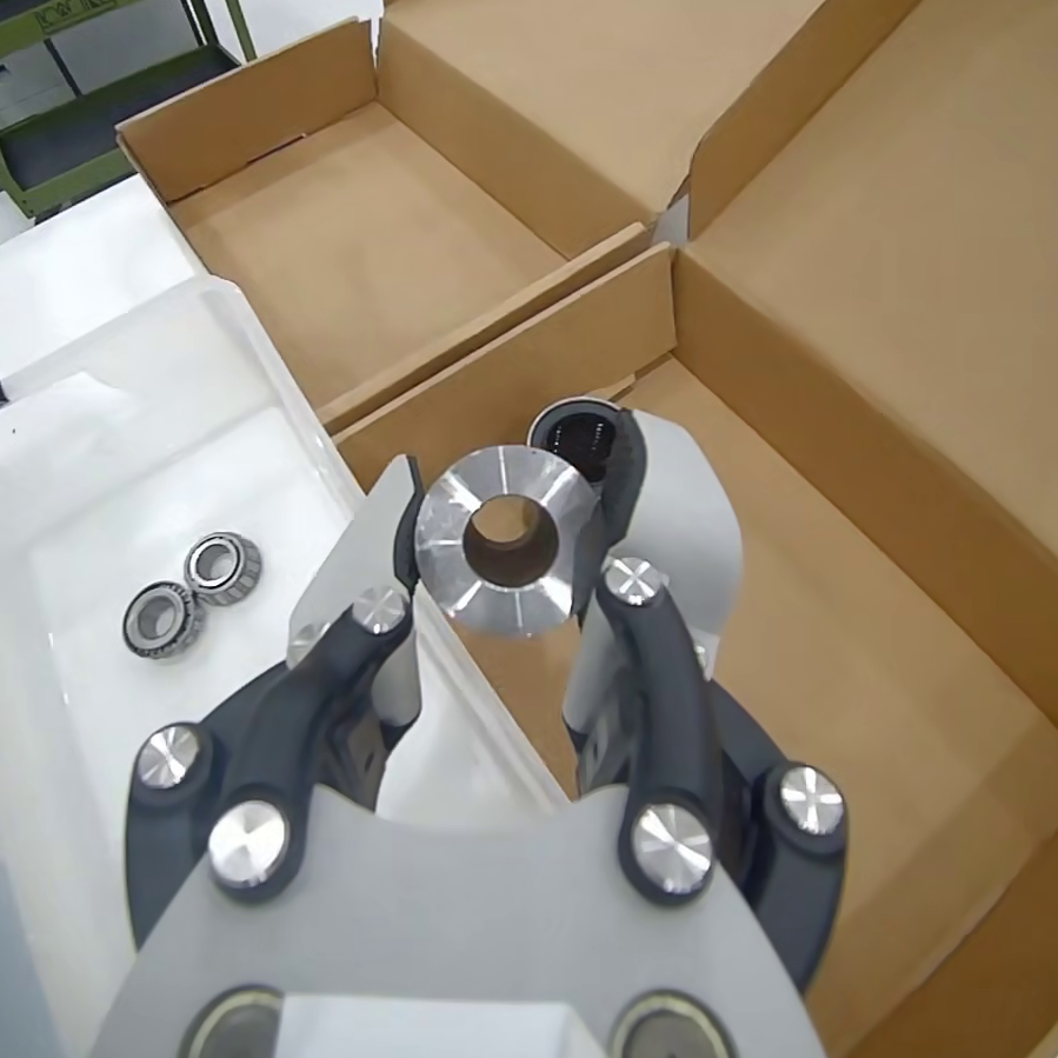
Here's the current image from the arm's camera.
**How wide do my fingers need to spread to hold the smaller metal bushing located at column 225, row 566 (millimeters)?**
Best guess: 39 mm.

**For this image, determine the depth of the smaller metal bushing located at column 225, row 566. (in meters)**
Around 0.298 m.

